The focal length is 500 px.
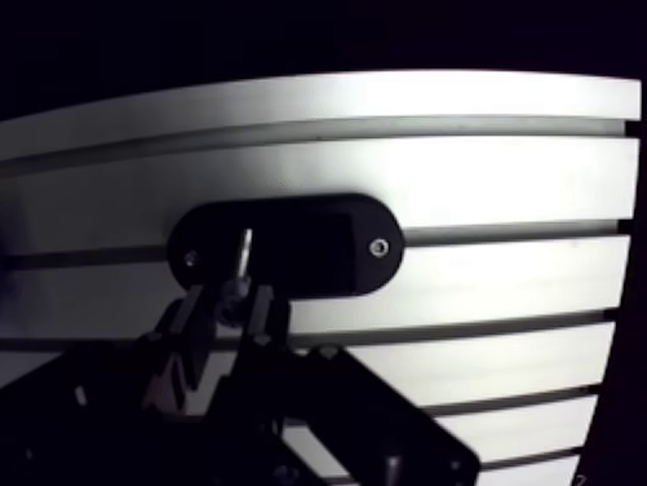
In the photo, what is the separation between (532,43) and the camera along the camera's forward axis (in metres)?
0.194

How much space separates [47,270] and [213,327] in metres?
0.118

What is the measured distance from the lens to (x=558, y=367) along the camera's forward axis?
9.66 inches

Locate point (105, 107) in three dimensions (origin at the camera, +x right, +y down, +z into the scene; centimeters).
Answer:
(-9.8, -6.1, 20.1)

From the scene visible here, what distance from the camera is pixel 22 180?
212mm

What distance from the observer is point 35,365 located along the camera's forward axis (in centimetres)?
24.7

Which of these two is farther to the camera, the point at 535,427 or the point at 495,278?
the point at 535,427

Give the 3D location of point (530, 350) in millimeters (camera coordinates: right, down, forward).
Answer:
(109, 57, 242)

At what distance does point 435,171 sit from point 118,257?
156 mm

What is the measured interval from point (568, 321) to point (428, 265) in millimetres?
91

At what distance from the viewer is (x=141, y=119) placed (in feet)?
0.668

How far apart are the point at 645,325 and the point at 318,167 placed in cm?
149.7

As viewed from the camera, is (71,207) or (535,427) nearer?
(71,207)

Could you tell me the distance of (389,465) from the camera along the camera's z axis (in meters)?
0.095

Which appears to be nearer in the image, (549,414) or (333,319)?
(333,319)

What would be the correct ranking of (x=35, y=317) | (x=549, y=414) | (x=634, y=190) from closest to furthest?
(x=634, y=190) → (x=35, y=317) → (x=549, y=414)

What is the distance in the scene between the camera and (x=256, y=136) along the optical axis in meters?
0.212

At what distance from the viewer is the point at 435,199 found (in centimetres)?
21.5

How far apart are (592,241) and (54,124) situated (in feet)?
0.873

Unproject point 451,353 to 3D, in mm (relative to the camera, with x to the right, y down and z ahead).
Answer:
(65, 56, 242)

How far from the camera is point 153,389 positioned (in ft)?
0.370

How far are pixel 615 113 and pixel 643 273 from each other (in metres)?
1.316

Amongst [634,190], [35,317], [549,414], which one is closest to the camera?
[634,190]
